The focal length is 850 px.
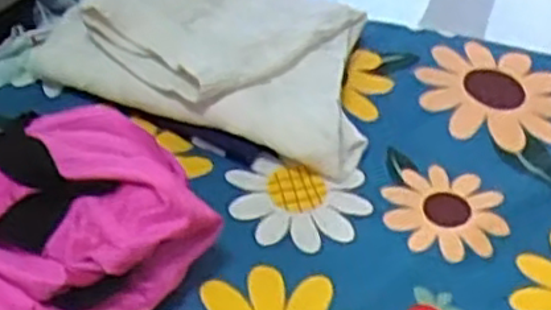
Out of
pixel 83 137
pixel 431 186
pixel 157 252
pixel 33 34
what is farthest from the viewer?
pixel 33 34

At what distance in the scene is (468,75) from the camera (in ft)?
2.949

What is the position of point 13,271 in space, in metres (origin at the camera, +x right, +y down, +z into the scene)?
(-0.185, 0.082, 0.601)

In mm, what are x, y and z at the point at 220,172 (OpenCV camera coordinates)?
(-51, 16, 786)

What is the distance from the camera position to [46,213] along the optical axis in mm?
628

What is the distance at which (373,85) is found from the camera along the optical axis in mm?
884

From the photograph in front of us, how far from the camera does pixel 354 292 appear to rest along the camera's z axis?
67.2cm

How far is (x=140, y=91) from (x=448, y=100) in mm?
311

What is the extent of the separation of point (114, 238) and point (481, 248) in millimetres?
313

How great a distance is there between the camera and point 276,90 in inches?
30.84

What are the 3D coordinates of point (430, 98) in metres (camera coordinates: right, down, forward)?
(0.158, -0.058, 0.866)

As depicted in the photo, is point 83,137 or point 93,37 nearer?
point 83,137

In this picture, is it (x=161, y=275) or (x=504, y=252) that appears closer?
(x=161, y=275)

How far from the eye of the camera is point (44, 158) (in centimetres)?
66.2

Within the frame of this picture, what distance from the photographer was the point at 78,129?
2.336 feet

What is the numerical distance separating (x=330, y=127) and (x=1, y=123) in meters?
0.314

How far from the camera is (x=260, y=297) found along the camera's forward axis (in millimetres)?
661

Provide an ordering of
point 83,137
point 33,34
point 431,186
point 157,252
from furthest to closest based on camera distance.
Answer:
1. point 33,34
2. point 431,186
3. point 83,137
4. point 157,252

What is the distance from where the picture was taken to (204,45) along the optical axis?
2.571 feet

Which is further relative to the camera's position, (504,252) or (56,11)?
(56,11)

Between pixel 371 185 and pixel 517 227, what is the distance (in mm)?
131

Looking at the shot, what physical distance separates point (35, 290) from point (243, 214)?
20.6 centimetres

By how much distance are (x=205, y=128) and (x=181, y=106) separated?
30mm
